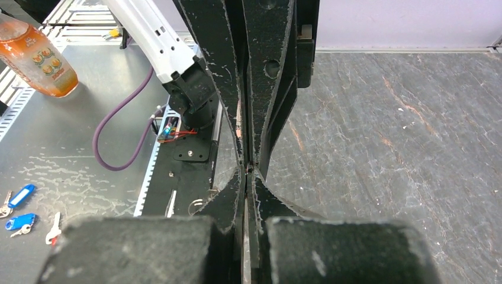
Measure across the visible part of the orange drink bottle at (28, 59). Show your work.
Real size ≈ 9.8 cm
Edges: (17, 73), (48, 39)
Apparent size = √((48 − 17)² + (73 − 39)²) = 46 px
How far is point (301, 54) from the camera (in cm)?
15.6
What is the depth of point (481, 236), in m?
0.40
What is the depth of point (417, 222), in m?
0.42
